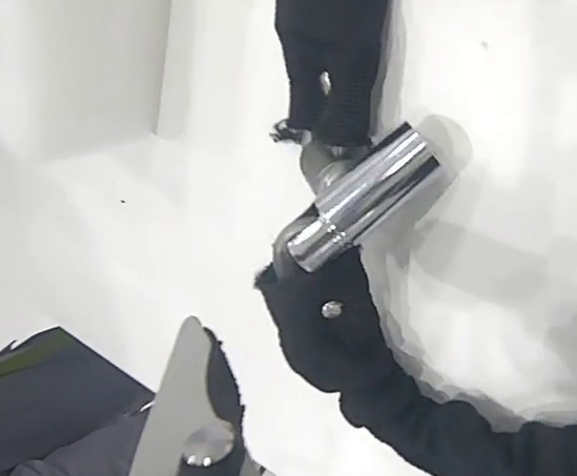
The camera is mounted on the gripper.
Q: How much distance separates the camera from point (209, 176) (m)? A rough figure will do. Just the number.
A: 0.22
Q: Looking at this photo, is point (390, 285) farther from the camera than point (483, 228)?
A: Yes
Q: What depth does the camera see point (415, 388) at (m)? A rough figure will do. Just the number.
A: 0.17
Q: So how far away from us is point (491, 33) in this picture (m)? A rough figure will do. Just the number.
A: 0.13
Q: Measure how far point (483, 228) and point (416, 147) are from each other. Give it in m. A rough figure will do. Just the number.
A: 0.03
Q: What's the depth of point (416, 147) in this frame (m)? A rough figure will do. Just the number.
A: 0.14
